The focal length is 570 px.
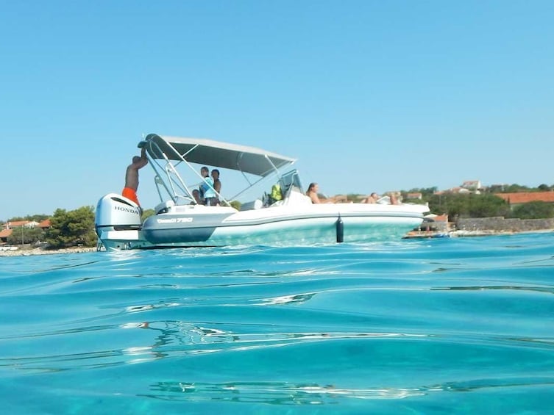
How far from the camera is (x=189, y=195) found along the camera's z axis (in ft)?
33.3

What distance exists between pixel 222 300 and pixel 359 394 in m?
1.63

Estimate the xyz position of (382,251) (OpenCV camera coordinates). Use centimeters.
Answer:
(118, 49, 634)

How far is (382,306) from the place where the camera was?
2666 mm

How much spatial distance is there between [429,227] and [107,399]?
3997cm

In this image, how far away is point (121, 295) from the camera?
3446 millimetres

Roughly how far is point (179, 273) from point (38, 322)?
186cm

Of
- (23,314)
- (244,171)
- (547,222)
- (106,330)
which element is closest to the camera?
(106,330)

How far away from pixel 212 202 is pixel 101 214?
6.43ft

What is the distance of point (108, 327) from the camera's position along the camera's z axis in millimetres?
2437

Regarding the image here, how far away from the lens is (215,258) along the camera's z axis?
6.07 meters

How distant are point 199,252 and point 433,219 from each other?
3728 cm

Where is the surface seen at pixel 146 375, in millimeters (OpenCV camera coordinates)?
(-377, 485, 1654)

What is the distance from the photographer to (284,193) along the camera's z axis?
1073 centimetres

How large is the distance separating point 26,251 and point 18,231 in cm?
191

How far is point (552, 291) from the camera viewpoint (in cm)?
289

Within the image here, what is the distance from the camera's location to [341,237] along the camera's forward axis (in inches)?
391

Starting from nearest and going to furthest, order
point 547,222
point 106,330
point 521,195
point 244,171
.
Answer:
point 106,330 → point 244,171 → point 547,222 → point 521,195

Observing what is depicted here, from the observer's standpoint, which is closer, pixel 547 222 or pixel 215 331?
pixel 215 331

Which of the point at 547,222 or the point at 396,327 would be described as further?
the point at 547,222

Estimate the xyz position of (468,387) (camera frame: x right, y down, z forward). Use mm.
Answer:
(488, 460, 1445)

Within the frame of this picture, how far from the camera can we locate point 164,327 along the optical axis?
7.69 feet

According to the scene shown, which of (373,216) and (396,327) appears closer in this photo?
(396,327)
